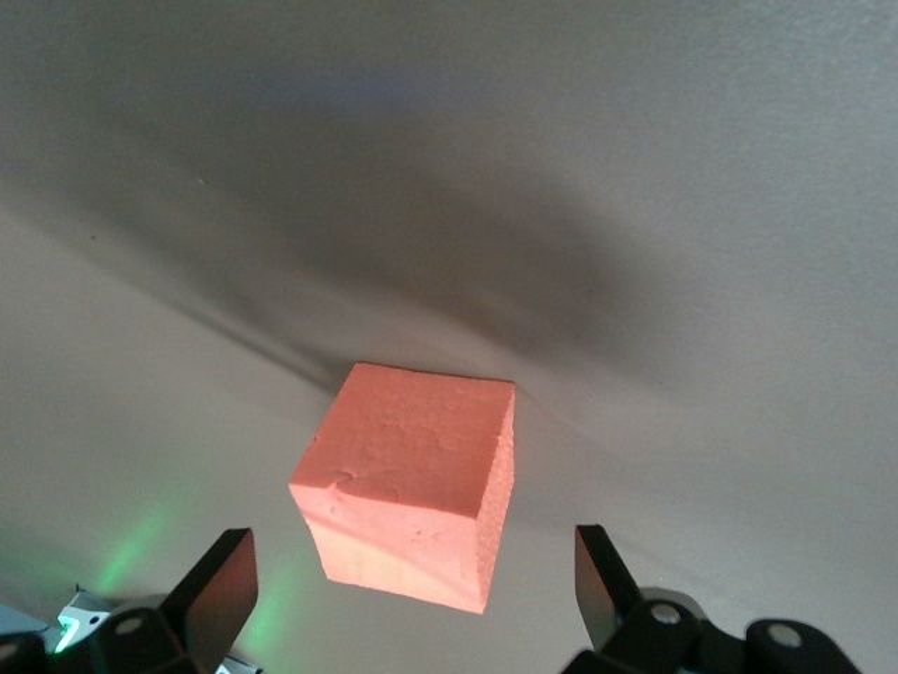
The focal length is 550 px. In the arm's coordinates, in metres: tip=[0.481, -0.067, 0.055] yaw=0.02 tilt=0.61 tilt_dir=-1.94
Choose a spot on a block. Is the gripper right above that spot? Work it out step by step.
Block: pixel (411, 483)
Spot straight below the gripper: (420, 525)
Offset right in the picture ≈ -0.005 m
Offset up in the picture ≈ 0.007 m
Picture right, in the arm's axes = (cos(yaw), sin(yaw)) = (cos(0.02), sin(0.02)) = (1.000, 0.020)
Picture up, in the arm's axes = (-sin(yaw), cos(yaw)) = (-0.020, 1.000)
Move = offset right × picture right + offset up × picture up = -0.005 × (1.000, 0.020) + 0.007 × (-0.020, 1.000) = (-0.005, 0.007) m
New position = tip + move = (0.481, -0.067) + (-0.005, 0.007) = (0.476, -0.060) m
Length of the move = √((-0.005)² + 0.007²) = 0.009 m
Lined up (within 0.02 m)? 0.009 < 0.02, so yes
